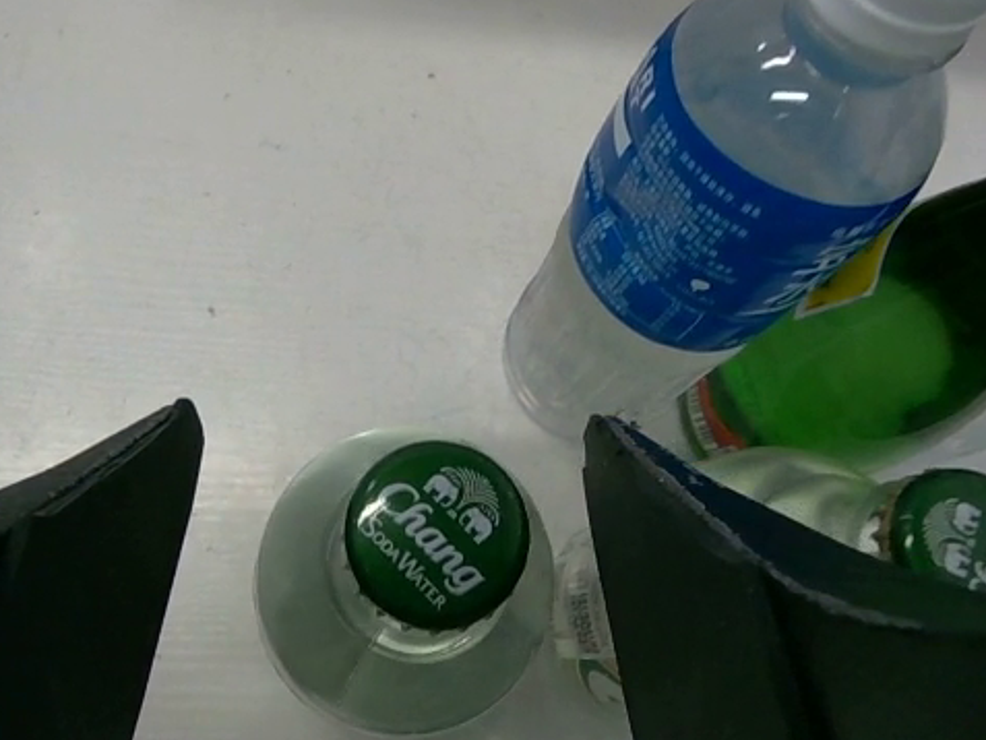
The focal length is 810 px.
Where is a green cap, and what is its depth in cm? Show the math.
Location: (435, 515)
Opposite edges: (438, 441), (438, 629)
Size in the image = 629 - 441 = 188 px
Physical size ≈ 2.6 cm
Depth = focal length × physical size / size in the image = 810 × 2.6 / 188 = 11.2 cm
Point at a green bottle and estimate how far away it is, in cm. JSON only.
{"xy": [916, 333], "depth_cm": 19.7}
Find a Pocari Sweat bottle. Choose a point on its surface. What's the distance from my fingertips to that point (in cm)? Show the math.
Where the fingertips would meet: at (388, 430), depth ≈ 14.9 cm
Pocari Sweat bottle: at (776, 131), depth ≈ 15.0 cm
Ahead = object depth - fingertip depth = 15.0 - 14.9 = 0.1 cm
Right of the fingertips ≈ 7.2 cm
Down from the fingertips ≈ -5.5 cm
Total distance = √(ahead² + right² + down²) = √(0.1² + 7.2² + (-5.5)²) = 9.1 cm
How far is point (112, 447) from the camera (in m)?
0.120
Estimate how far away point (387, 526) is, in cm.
11.4
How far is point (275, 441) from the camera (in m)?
0.288
